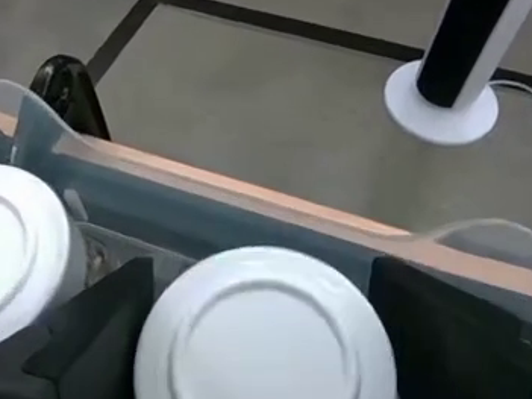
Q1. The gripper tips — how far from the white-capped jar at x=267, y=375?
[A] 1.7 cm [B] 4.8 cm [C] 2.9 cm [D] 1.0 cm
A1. C

